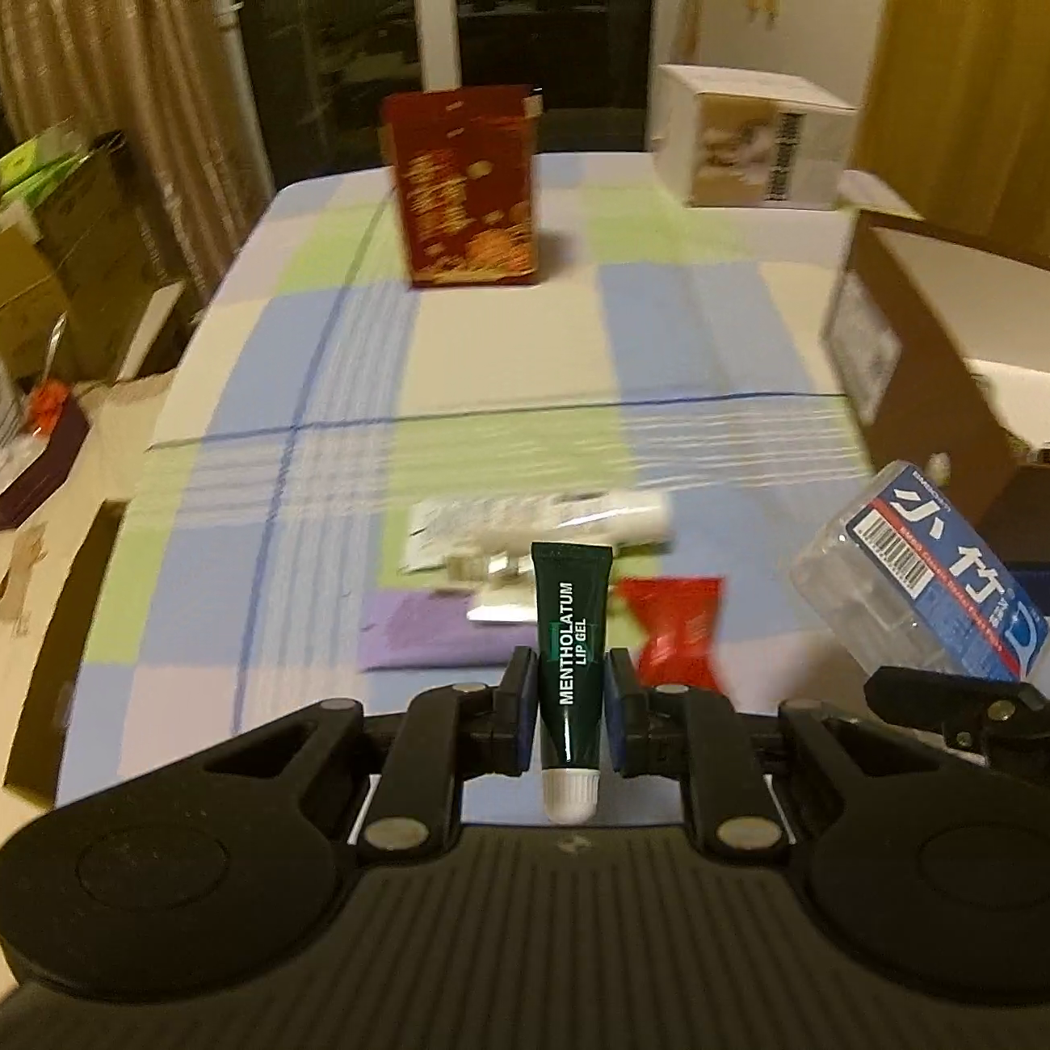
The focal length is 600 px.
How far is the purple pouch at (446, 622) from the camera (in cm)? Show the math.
Actual size ≈ 3.7 cm
Endpoints: (445, 591), (448, 666)
Apparent size = √((448 − 445)² + (666 − 591)²) = 75 px
Distance from the camera = focal length × actual size / apparent size = 600 × 3.7 / 75 = 29.6 cm
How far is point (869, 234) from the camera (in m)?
0.34
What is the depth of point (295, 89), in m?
1.44
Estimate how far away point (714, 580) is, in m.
0.29
